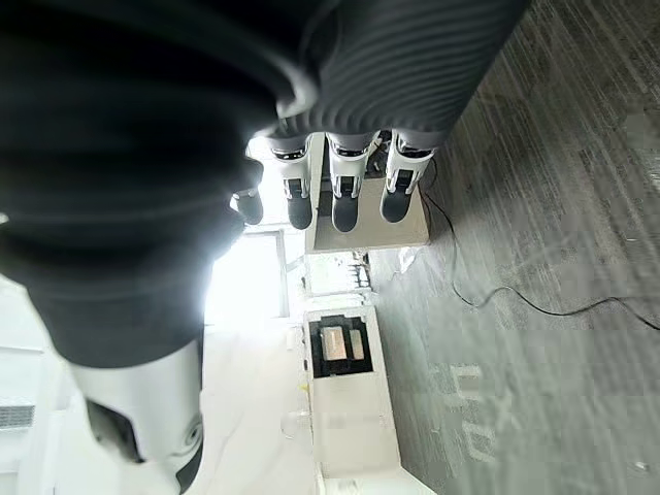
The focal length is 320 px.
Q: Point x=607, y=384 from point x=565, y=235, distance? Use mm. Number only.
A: 437
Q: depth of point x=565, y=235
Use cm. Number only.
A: 99.8
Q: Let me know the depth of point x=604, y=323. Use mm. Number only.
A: 879
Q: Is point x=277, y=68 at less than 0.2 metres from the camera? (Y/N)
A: Y.
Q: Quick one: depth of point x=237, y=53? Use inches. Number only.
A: 2.0
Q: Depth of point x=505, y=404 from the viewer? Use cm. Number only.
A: 131.6
